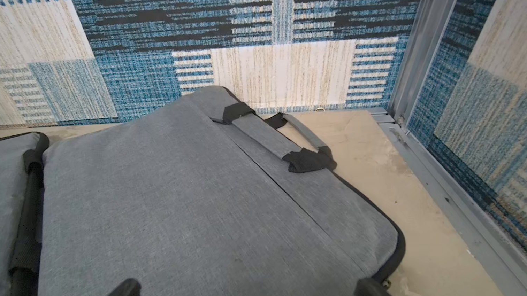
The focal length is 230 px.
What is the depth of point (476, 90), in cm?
31.6
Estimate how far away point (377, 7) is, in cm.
38.7
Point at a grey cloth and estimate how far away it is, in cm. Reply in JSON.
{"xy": [165, 209], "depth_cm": 24.3}
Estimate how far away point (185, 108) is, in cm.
40.1
